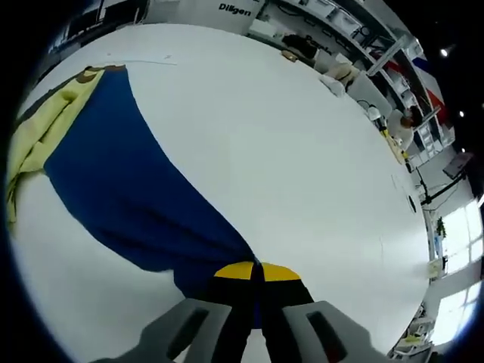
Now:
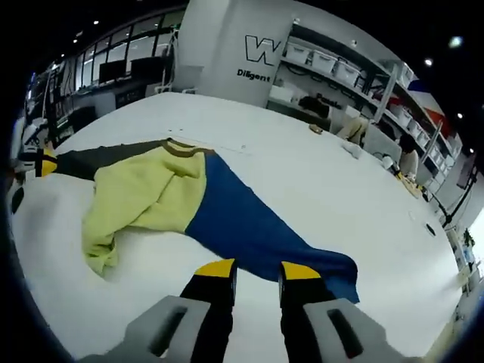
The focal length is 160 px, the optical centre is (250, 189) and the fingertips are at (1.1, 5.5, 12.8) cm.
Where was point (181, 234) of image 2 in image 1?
[44, 174]
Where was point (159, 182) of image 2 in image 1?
[50, 117]
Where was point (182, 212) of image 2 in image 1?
[50, 146]
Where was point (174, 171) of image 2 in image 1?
[69, 100]
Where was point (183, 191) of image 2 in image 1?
[62, 122]
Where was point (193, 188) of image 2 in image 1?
[69, 114]
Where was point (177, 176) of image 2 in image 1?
[69, 106]
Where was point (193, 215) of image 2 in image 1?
[54, 148]
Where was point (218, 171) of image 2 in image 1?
[111, 90]
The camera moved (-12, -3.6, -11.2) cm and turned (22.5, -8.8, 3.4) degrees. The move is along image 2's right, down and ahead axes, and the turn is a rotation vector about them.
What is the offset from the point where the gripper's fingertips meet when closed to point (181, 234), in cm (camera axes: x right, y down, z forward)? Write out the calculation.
Match in image 1: (44, 174)
Lens distortion: too large to triangulate
Depth by eye ≈ 19.9 cm
Right of the camera ≈ -9.5 cm
Down from the camera ≈ 6.2 cm
Offset = (right, down, depth) - fingertips = (-9.5, 6.2, 19.9) - (1.1, 5.5, 12.8) = (-10.6, 0.7, 7.1) cm
Would closing now pinch that exact spot? no
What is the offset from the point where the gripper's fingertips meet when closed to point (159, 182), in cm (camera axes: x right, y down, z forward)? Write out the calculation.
Match in image 1: (50, 117)
Lens distortion: too large to triangulate
Depth by eye ≈ 24.7 cm
Right of the camera ≈ -15.8 cm
Down from the camera ≈ -1.1 cm
Offset = (right, down, depth) - fingertips = (-15.8, -1.1, 24.7) - (1.1, 5.5, 12.8) = (-16.9, -6.6, 11.9) cm
Would closing now pinch that exact spot? no
